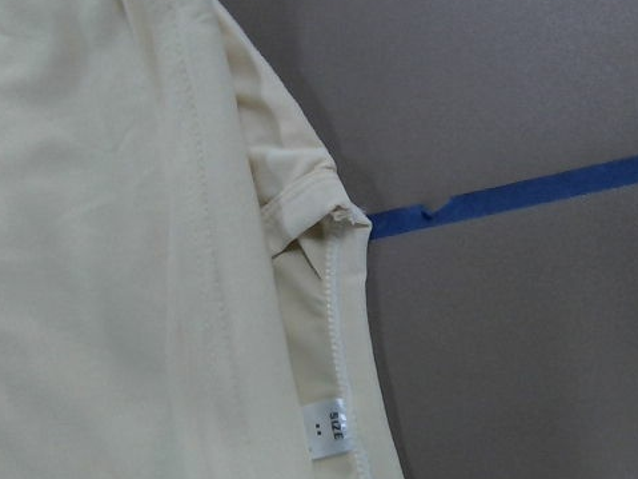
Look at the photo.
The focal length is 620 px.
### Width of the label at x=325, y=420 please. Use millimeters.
That'd be about 15 mm.

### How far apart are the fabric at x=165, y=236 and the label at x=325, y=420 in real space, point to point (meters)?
Best guess: 0.096 m.

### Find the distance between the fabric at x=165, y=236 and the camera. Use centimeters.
I'd estimate 24.5 cm.

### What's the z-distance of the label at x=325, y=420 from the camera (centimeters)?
Close to 23.0 cm.

